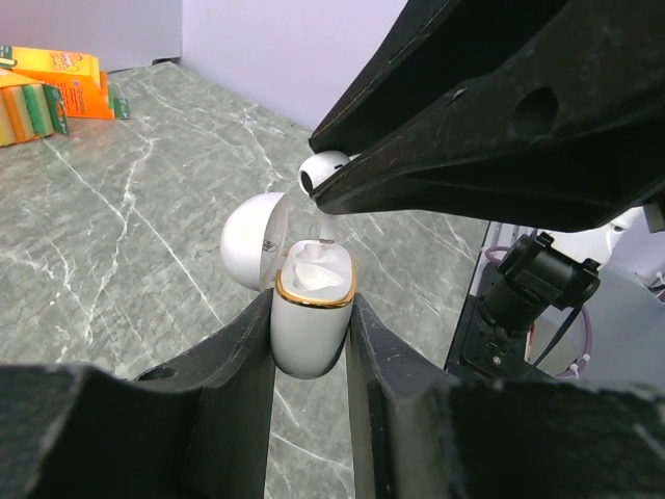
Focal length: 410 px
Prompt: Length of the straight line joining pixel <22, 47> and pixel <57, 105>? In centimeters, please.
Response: About 18.0 centimeters, straight-line.

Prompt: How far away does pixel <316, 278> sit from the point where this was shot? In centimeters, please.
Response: 11.4 centimeters from the camera.

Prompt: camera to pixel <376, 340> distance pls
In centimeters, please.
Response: That's 9.7 centimeters.

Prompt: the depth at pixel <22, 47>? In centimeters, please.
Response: I'd say 61.5 centimeters.

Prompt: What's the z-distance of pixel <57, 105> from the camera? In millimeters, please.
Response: 534 millimeters, roughly.

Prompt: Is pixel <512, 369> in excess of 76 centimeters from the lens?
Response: No

